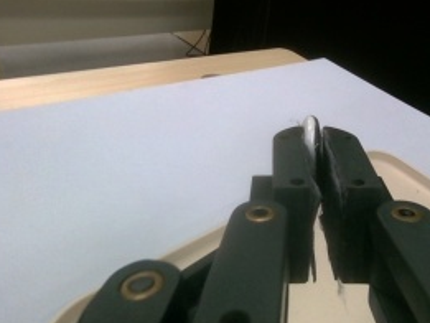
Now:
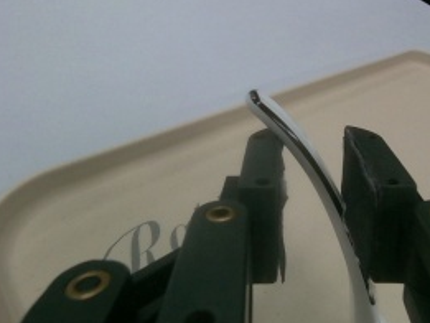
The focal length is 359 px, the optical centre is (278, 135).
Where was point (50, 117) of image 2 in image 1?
[82, 245]
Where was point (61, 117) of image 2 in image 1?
[90, 245]
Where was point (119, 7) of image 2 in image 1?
[131, 139]
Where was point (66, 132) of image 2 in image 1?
[94, 257]
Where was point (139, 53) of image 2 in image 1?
[146, 180]
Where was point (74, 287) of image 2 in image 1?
on the gripper
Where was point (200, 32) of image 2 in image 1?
[194, 154]
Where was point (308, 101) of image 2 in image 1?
hidden
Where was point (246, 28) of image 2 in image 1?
[231, 145]
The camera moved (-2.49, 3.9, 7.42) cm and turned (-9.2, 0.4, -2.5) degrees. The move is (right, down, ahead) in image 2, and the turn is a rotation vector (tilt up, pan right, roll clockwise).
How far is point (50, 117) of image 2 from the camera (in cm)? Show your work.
Same point in image 1: (82, 245)
Lens distortion: small
With the camera's turn undone = (82, 245) rotated by (9.2, -0.4, 2.5) degrees = (82, 176)
Shift in y = 176 − 117 = 59 px
Pixels from centre = 176 − 135 = 41 px
Depth = (focal length × move down − pixels from centre × move ahead) / shift = (359 × 3.9 − 41 × 7.42) / 59 = (1400.1 − 304.22) / 59 = 1095.88 / 59 = 18.6 cm
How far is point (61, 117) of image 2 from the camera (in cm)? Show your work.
Same point in image 1: (90, 245)
Lens distortion: small
With the camera's turn undone = (90, 245) rotated by (9.2, -0.4, 2.5) degrees = (90, 177)
Shift in y = 177 − 117 = 60 px
Pixels from centre = 177 − 135 = 42 px
Depth = (focal length × move down − pixels from centre × move ahead) / shift = (359 × 3.9 − 42 × 7.42) / 60 = (1400.1 − 311.64) / 60 = 1088.46 / 60 = 18.1 cm
